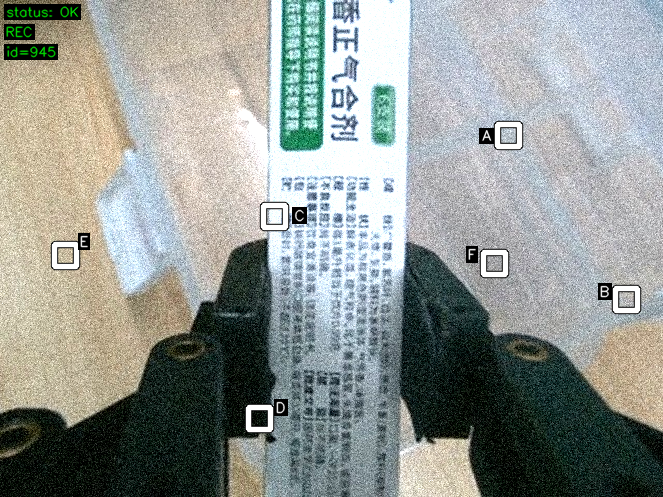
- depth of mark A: 37.8 cm
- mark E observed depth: 30.7 cm
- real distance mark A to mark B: 15.1 cm
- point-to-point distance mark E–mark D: 29.1 cm
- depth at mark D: 7.9 cm
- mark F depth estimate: 34.5 cm
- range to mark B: 35.1 cm
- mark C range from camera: 9.1 cm
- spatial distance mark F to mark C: 28.6 cm
